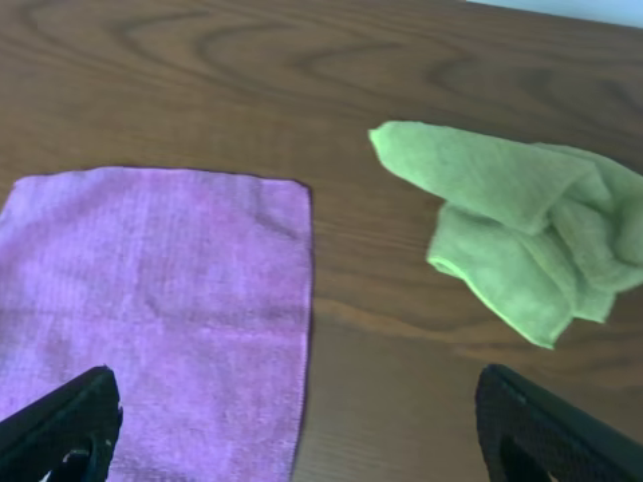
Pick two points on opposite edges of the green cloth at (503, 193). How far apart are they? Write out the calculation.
True span ≈ 21.7 cm
Endpoints: (410, 122), (626, 288)
Apparent span = √((626 - 410)² + (288 - 122)²) = 272 px
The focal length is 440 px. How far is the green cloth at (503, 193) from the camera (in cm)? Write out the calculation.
Distance = focal length · true span / apparent span = 440 · 21.7 / 272 = 35.1 cm
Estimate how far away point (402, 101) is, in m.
0.42
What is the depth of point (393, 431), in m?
0.36
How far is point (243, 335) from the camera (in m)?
0.38
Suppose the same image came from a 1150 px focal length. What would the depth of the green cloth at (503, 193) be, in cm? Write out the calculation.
Distance = focal length · true span / apparent span = 1150 · 21.7 / 272 = 91.7 cm
